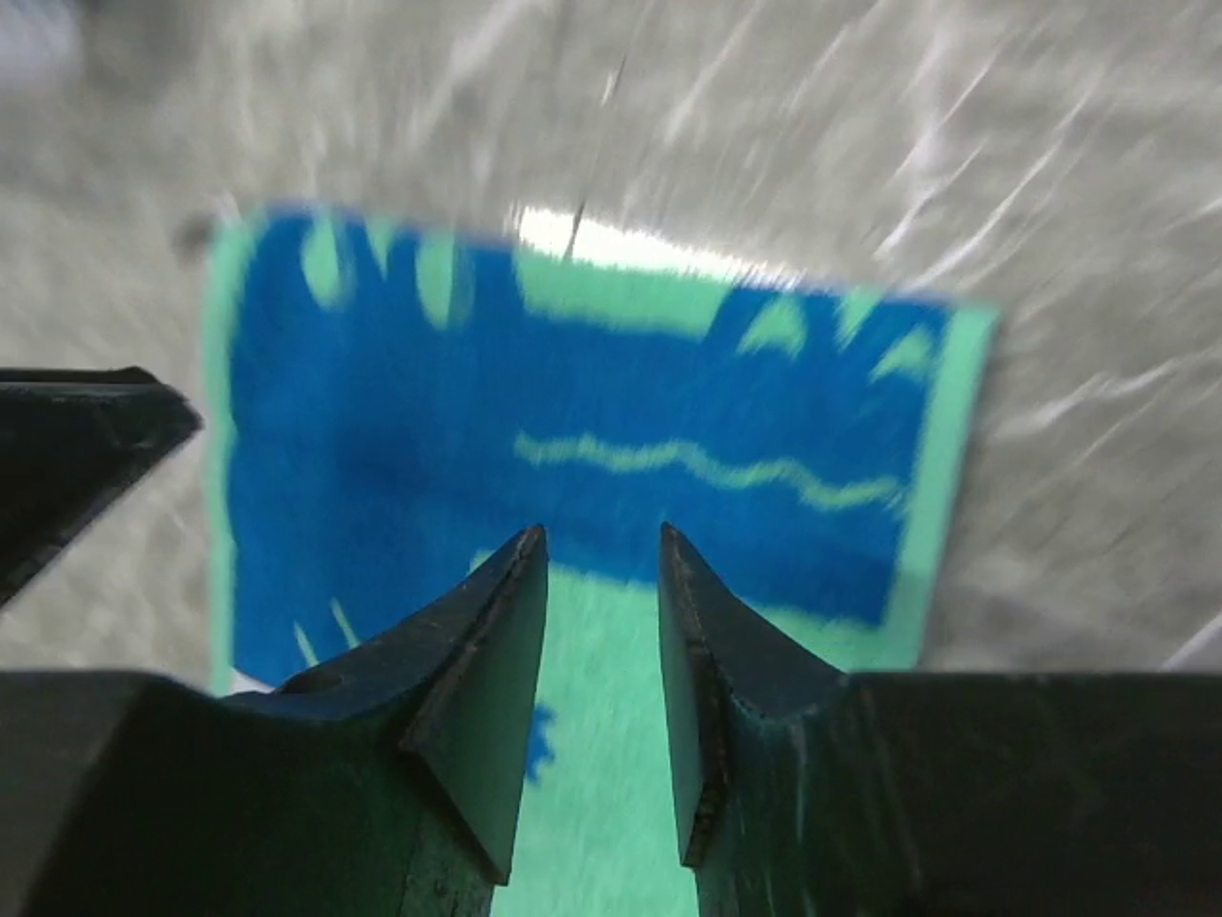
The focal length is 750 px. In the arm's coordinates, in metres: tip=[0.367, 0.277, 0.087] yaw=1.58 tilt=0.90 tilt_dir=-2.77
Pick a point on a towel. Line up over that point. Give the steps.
Towel: at (426, 392)
Where the gripper would land: (708, 509)
Error right in the picture ≈ -0.096 m
Error up in the picture ≈ 0.035 m
Picture right, in the arm's axes = (cos(yaw), sin(yaw)) = (cos(1.58), sin(1.58)) = (-0.009, 1.000)
Picture up, in the arm's axes = (-sin(yaw), cos(yaw)) = (-1.000, -0.009)
Move = error right × picture right + error up × picture up = -0.096 × (-0.009, 1.000) + 0.035 × (-1.000, -0.009) = (-0.034, -0.096) m
New position = tip + move = (0.367, 0.277) + (-0.034, -0.096) = (0.333, 0.181) m
Length of the move = √((-0.034)² + (-0.096)²) = 0.102 m
Lined up to begin with (within 0.02 m)? 0.102 ≥ 0.02, so no
